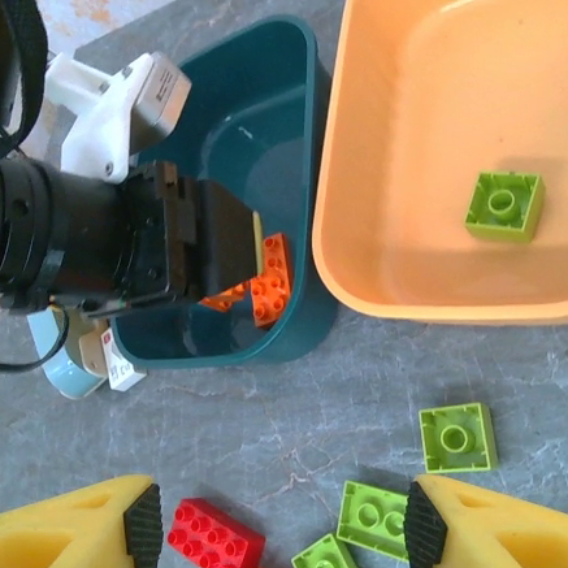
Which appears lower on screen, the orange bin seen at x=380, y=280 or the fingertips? The fingertips
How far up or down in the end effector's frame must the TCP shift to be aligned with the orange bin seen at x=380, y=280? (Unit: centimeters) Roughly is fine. Down by 5 centimetres
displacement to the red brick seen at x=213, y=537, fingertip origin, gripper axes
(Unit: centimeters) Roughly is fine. Left by 4 centimetres, down by 20 centimetres and forward by 16 centimetres
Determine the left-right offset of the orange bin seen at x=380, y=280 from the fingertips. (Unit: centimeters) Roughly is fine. Right by 6 centimetres
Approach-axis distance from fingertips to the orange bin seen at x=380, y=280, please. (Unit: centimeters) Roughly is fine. Approximately 22 centimetres
